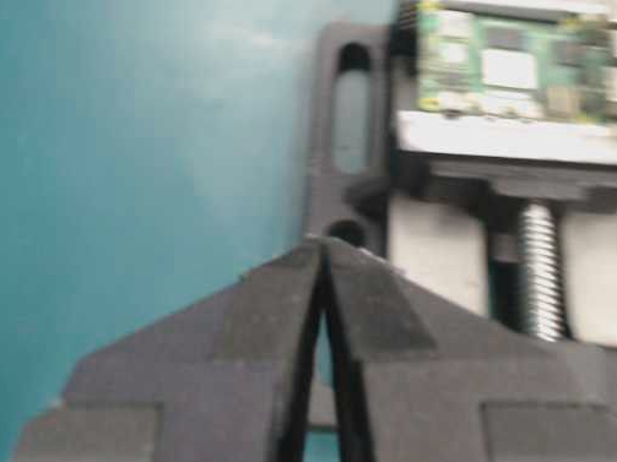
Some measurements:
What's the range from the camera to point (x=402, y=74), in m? Approximately 0.33 m
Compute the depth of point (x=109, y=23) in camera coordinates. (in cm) Approximately 38 cm
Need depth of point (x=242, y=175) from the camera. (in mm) Approximately 341 mm
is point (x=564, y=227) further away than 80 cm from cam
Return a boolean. False
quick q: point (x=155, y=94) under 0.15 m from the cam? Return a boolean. False
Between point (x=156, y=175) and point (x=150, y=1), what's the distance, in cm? Approximately 10 cm
